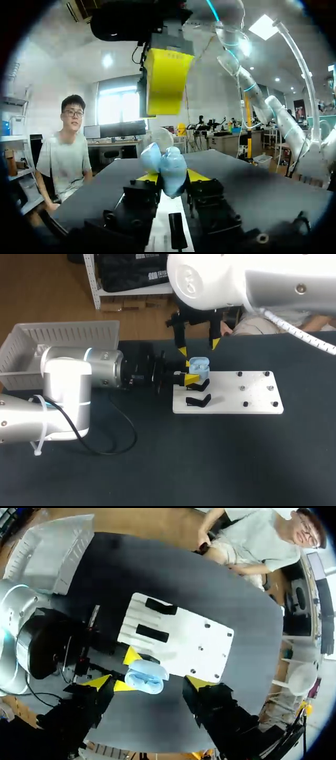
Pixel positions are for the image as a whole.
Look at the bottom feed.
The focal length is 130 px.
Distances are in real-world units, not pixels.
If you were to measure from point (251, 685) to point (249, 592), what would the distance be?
335mm

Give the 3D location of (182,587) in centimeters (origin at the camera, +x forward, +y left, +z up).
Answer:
(31.5, -3.9, 11.9)

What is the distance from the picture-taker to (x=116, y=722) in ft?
0.914

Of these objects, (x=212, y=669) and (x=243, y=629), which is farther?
(x=243, y=629)

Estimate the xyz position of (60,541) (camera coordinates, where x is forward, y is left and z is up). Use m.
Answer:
(0.221, 0.341, 0.312)

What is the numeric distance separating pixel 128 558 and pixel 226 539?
60.3cm

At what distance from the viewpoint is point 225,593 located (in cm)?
34.5

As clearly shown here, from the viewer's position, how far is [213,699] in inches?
2.85

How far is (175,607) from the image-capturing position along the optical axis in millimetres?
268

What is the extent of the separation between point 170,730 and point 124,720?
0.470ft

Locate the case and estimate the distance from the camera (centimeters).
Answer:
[147,675], 14.6 centimeters

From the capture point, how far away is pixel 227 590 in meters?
0.348

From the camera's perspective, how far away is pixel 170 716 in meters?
0.312

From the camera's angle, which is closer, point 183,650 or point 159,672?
point 159,672

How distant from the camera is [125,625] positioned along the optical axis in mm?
278

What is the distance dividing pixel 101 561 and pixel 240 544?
0.711 meters

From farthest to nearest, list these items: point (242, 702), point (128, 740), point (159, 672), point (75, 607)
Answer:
point (242, 702) → point (128, 740) → point (75, 607) → point (159, 672)

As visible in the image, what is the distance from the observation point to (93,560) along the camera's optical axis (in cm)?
26.1
